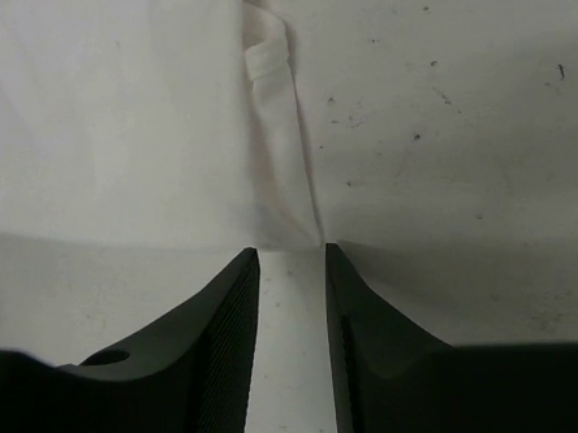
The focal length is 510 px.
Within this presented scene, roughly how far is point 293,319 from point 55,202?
17.0 cm

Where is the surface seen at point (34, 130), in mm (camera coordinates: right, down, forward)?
(-134, -45, 270)

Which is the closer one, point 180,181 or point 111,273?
point 180,181

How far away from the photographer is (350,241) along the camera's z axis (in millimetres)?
144

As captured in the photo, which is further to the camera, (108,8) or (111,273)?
(111,273)

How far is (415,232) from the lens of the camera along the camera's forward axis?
0.129 metres

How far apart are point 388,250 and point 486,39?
0.058 meters

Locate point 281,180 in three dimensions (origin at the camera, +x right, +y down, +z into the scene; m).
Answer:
(-0.002, -0.011, 0.156)

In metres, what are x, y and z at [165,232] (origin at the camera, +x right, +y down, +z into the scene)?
(-0.049, 0.006, 0.209)

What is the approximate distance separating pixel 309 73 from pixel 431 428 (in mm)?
115

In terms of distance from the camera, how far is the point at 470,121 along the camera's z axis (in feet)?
0.366

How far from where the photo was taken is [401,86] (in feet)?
0.396

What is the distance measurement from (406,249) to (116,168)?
0.141 meters

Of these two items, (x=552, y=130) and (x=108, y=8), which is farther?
(x=108, y=8)

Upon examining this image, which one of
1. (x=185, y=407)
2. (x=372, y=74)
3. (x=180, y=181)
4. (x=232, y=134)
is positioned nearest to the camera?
(x=185, y=407)

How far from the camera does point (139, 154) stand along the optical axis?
20.6cm

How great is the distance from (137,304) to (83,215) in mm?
53

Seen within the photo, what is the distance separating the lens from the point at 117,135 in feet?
0.704

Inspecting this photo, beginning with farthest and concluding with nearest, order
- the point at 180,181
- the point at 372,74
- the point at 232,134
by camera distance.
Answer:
the point at 180,181 → the point at 232,134 → the point at 372,74

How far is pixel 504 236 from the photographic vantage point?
0.373 ft

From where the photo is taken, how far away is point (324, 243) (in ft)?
0.498

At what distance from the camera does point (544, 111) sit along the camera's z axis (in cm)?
10.0

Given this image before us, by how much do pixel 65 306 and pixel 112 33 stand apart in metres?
0.175
